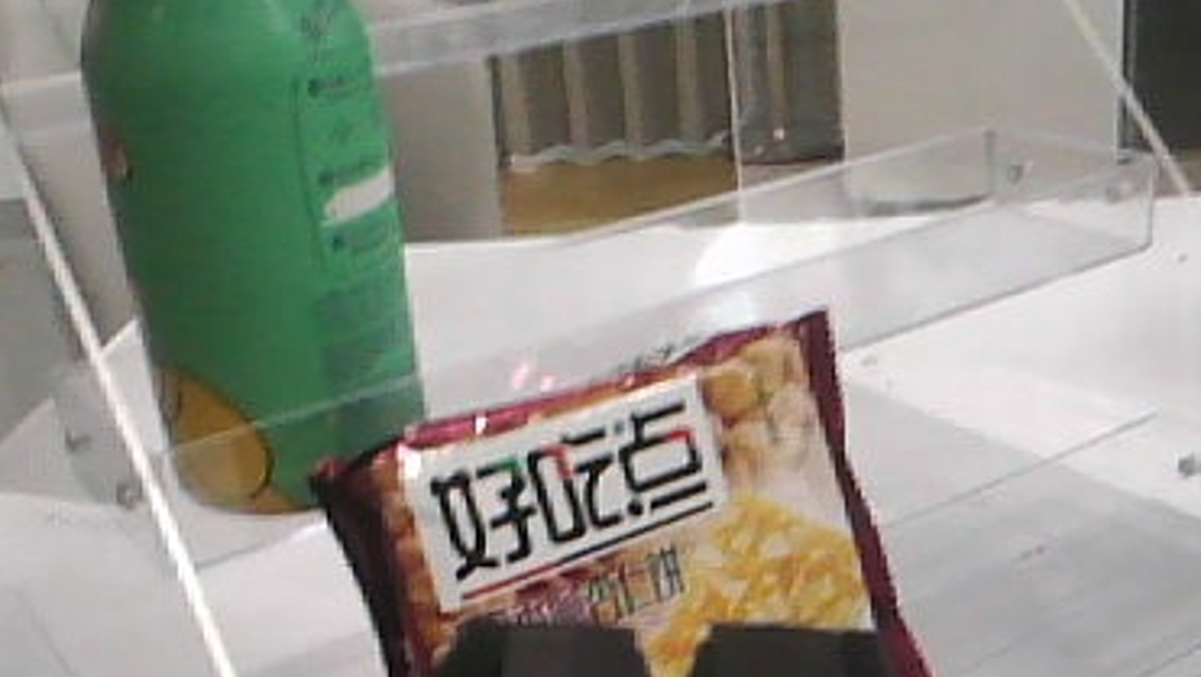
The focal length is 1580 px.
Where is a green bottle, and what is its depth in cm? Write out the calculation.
Pixel: (228, 63)
Opposite edges: (91, 110), (370, 51)
Span in the image = √((370 − 91)² + (110 − 51)²) = 285 px
Physical span ≈ 6.3 cm
Distance = focal length × physical span / span in the image = 1580 × 6.3 / 285 = 34.9 cm
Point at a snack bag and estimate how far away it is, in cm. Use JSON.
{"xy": [674, 497], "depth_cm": 38.4}
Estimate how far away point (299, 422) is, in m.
0.374
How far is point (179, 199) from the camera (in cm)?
35.8
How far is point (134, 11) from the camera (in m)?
0.347
